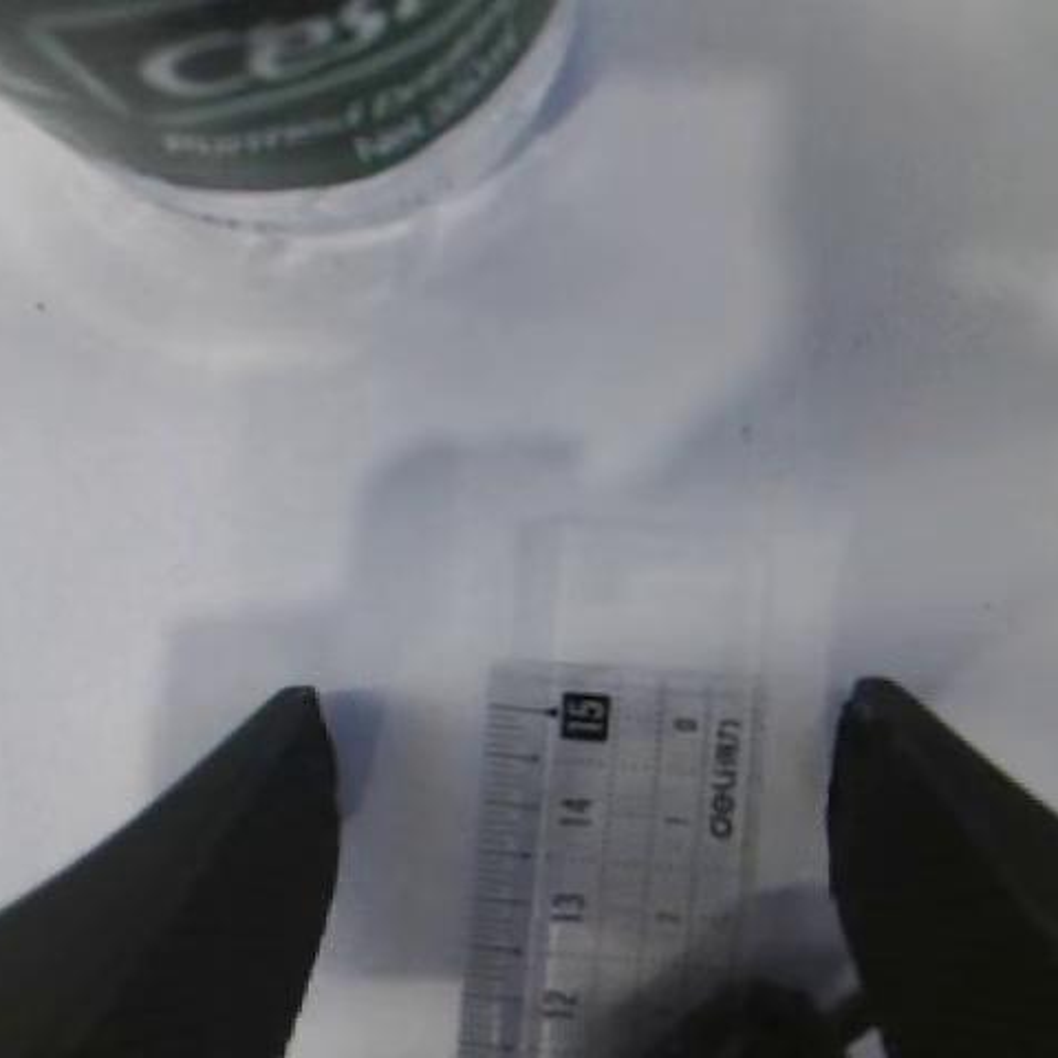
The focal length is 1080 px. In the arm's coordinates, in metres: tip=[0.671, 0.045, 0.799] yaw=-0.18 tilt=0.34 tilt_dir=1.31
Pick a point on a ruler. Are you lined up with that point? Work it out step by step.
Ruler: pixel (618, 838)
Going straight down, the gripper lands at: (576, 699)
Offset right in the picture ≈ 0.005 m
Offset up in the picture ≈ -0.016 m
Picture right, in the arm's axes = (cos(yaw), sin(yaw)) = (cos(-0.18), sin(-0.18)) = (0.984, -0.179)
Picture up, in the arm's axes = (-sin(yaw), cos(yaw)) = (0.179, 0.984)
Move = offset right × picture right + offset up × picture up = 0.005 × (0.984, -0.179) + (-0.016) × (0.179, 0.984) = (0.002, -0.017) m
New position = tip + move = (0.671, 0.045) + (0.002, -0.017) = (0.673, 0.028) m
Distance to move = √(0.002² + (-0.017)²) = 0.017 m
Lined up (within 0.02 m)? 0.017 < 0.02, so yes
